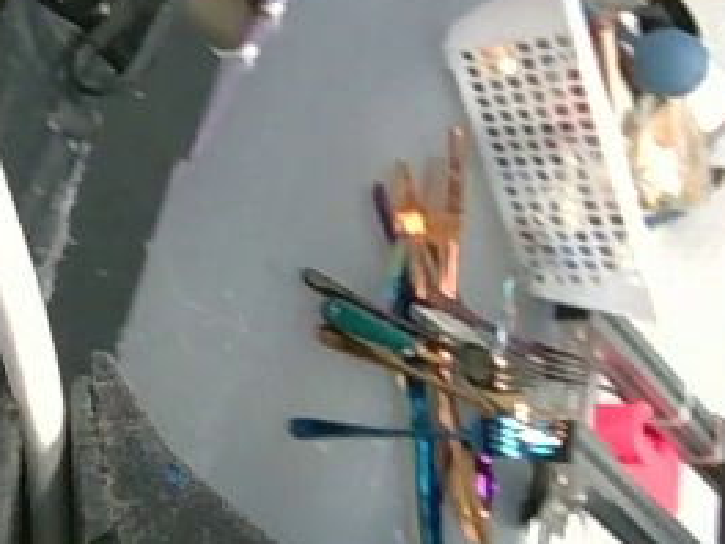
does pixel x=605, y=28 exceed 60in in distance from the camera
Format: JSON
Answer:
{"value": false}
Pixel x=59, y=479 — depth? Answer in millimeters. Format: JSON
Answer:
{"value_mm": 114}
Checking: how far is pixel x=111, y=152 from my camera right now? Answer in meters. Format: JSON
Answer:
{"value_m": 0.529}
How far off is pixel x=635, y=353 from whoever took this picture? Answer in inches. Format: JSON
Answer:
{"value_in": 37.6}
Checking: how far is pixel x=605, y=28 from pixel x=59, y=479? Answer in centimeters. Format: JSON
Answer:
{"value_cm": 69.0}
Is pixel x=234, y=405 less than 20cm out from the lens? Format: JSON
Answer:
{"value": false}
